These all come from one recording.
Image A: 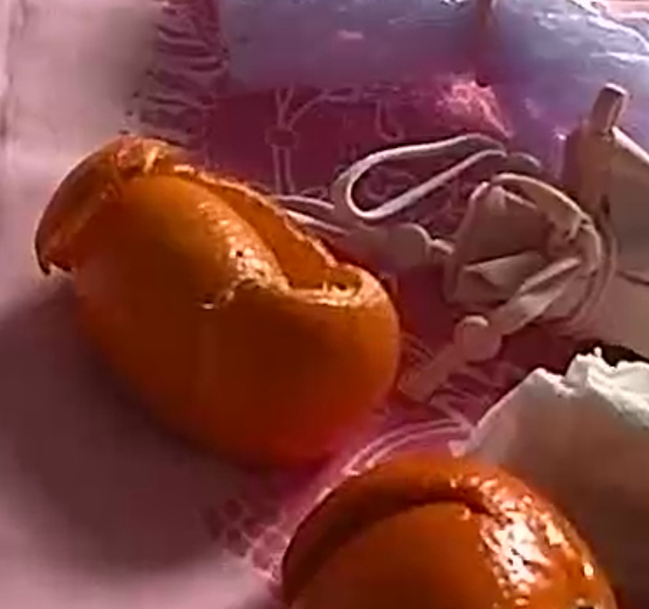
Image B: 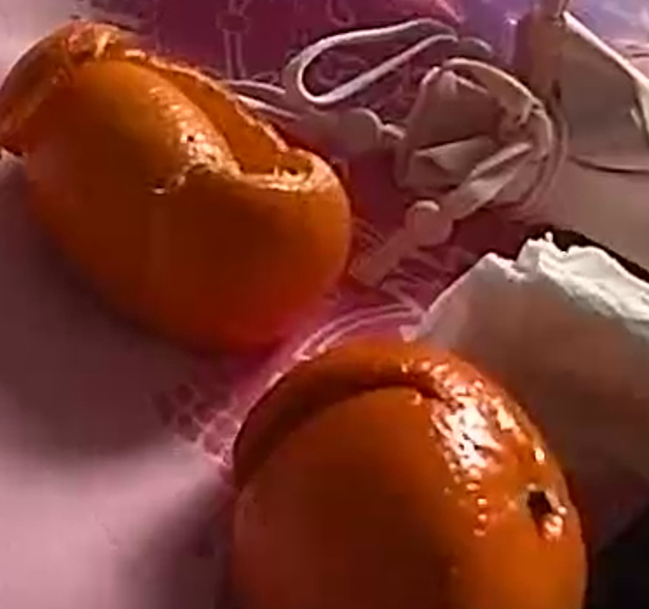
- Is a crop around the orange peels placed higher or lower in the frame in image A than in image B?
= lower
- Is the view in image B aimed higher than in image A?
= no
